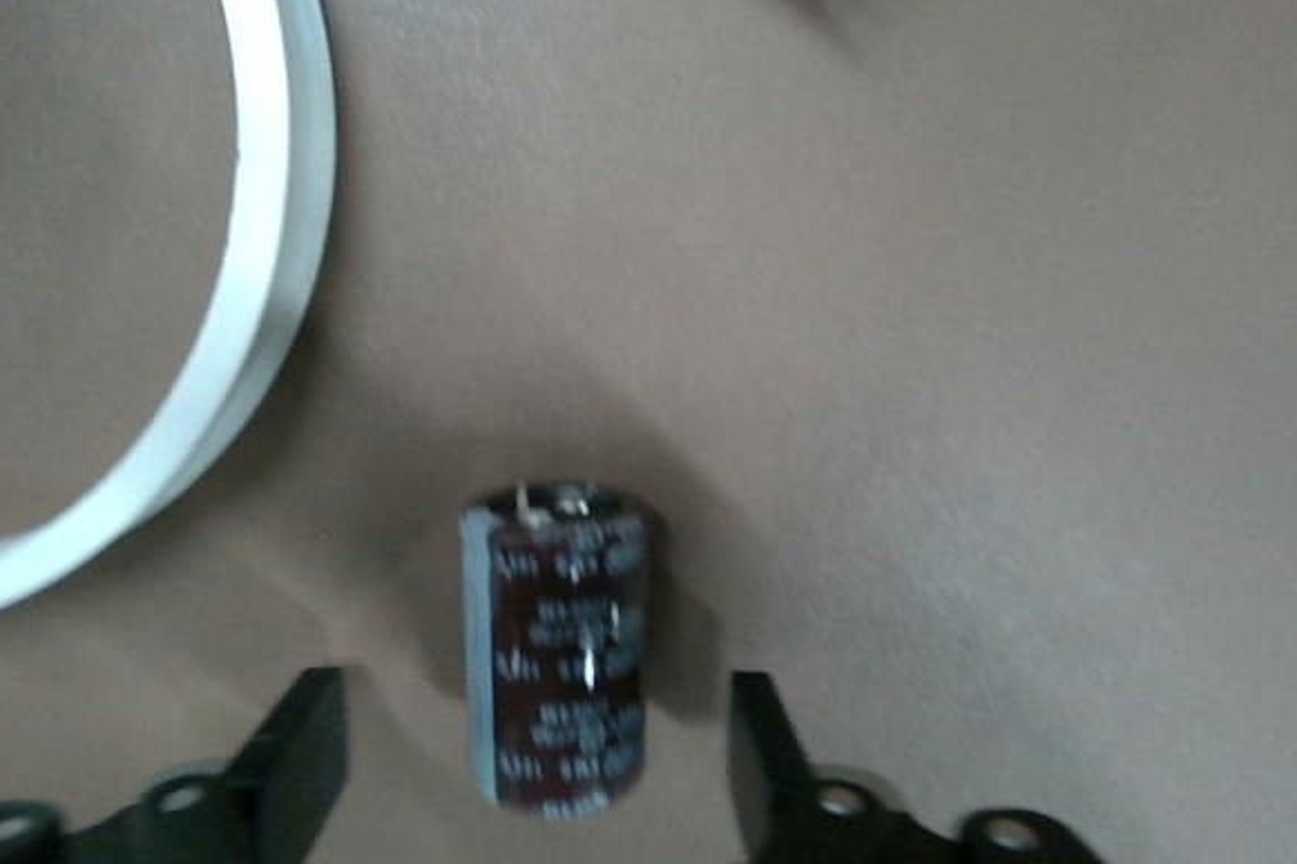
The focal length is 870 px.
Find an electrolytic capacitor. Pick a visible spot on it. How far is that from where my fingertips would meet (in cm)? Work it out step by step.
Where the fingertips would meet: pixel (535, 736), depth ~ 16.4 cm
Electrolytic capacitor: pixel (561, 650), depth ~ 13.0 cm
Forward = object depth - fingertip depth = 13.0 - 16.4 = -3.4 cm
Right of the fingertips ~ 0.6 cm
Down from the fingertips ~ -2.6 cm
Total distance = sqrt(forward**2 + right**2 + down**2) = sqrt((-3.4)**2 + 0.6**2 + (-2.6)**2) = 4.3 cm
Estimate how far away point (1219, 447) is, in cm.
15.4
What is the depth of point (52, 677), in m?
0.158
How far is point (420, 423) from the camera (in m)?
0.151
